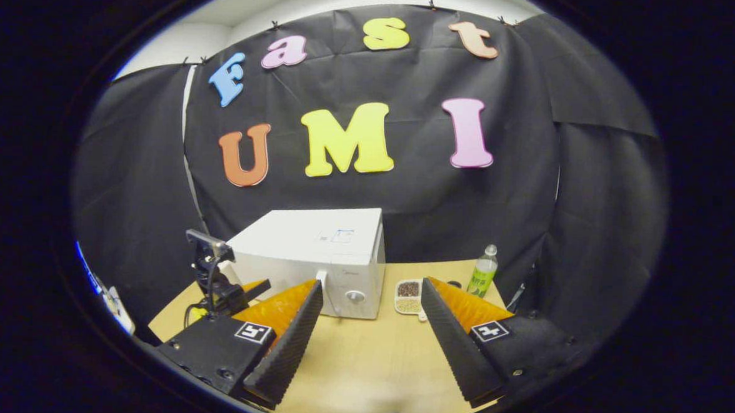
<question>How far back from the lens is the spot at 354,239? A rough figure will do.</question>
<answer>Approximately 19 in.</answer>
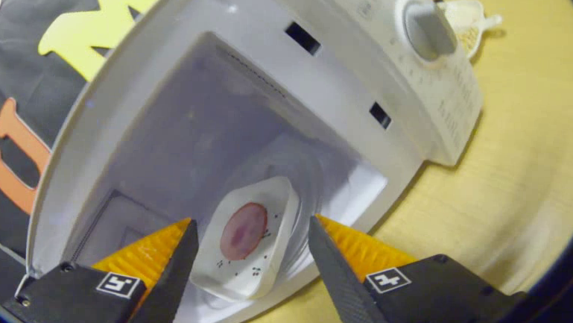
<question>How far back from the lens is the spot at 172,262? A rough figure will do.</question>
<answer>Approximately 4 in.</answer>
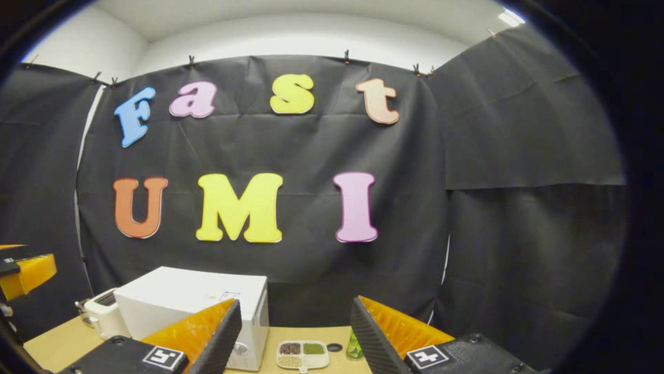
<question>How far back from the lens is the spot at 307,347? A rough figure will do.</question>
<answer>Approximately 21 in.</answer>
